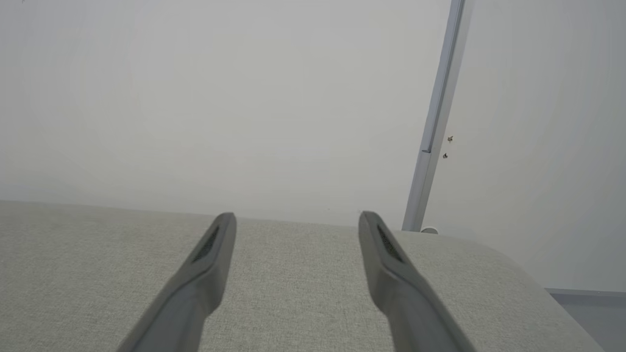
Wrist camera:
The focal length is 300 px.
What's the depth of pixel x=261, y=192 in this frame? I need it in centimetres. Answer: 64.3
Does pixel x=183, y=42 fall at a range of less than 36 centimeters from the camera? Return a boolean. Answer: False
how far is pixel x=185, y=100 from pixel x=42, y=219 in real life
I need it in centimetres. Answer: 30.3
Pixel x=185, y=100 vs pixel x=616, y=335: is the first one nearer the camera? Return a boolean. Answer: True
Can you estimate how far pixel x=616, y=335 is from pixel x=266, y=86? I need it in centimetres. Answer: 119.0
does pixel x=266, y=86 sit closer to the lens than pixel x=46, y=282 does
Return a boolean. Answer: False
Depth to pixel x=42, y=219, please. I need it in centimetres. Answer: 41.8
